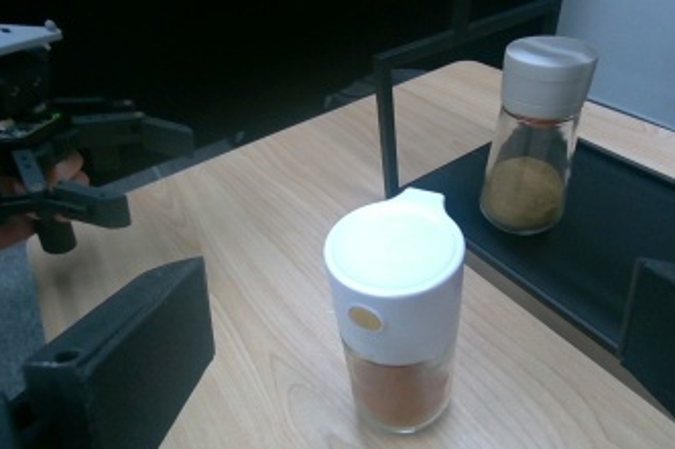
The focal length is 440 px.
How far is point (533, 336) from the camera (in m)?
0.325
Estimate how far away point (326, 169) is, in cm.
51.9
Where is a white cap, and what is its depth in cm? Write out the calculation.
Pixel: (551, 61)
Edge pixels: (503, 78), (590, 78)
Size in the image = 590 - 503 = 87 px
Real size ≈ 5.8 cm
Depth = focal length * real size / size in the image = 440 * 5.8 / 87 = 29.3 cm
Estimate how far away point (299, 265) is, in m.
0.411
